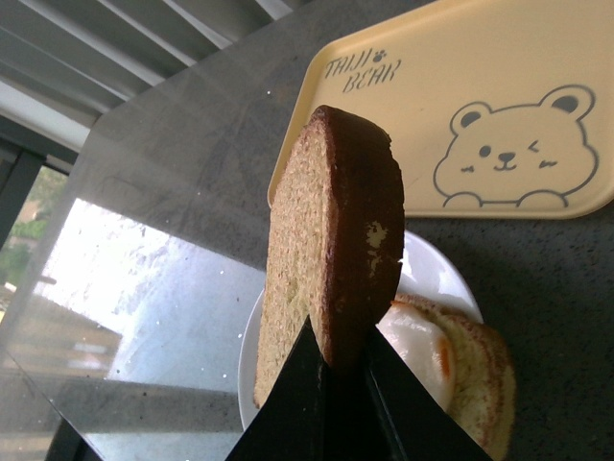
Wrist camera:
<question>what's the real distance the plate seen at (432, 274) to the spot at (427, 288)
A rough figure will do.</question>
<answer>12 mm</answer>
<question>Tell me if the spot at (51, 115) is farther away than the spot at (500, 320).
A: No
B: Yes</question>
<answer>B</answer>
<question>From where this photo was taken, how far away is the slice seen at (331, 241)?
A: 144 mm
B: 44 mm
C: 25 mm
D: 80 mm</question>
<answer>D</answer>
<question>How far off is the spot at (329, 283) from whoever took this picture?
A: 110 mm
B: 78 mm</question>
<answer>B</answer>
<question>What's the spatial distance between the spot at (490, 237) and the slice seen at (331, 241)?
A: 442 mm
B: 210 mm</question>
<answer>B</answer>
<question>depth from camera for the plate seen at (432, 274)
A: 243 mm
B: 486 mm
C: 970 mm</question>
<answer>A</answer>
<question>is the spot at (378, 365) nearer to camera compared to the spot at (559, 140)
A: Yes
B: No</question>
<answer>A</answer>
